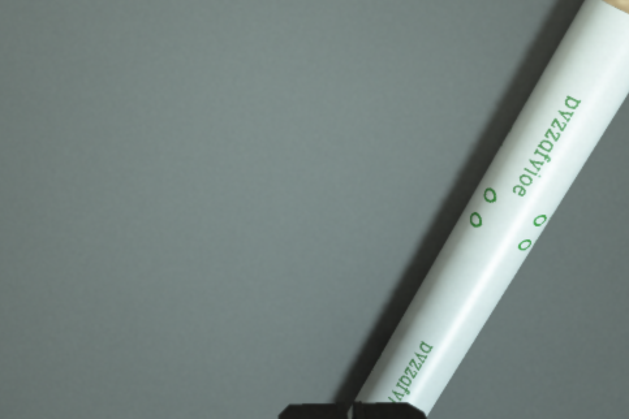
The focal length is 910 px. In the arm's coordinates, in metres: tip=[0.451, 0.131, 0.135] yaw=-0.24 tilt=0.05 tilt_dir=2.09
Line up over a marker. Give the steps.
Marker: pixel (521, 188)
Where the gripper would land: (296, 126)
Error right in the image ≈ 0.037 m
Error up in the image ≈ -0.005 m
Image right, in the arm's axes = (cos(yaw), sin(yaw)) = (cos(-0.24), sin(-0.24)) = (0.971, -0.238)
Image up, in the arm's axes = (-sin(yaw), cos(yaw)) = (0.238, 0.971)
Move = error right · image right + error up · image up = 0.037 · (0.971, -0.238) + (-0.005) · (0.238, 0.971) = (0.035, -0.014) m
Target = tip + move = (0.451, 0.131) + (0.035, -0.014) = (0.486, 0.117) m
Distance to move = √(0.035² + (-0.014)²) = 0.038 m
Lined up already (within 0.02 m)? 0.038 ≥ 0.02, so no
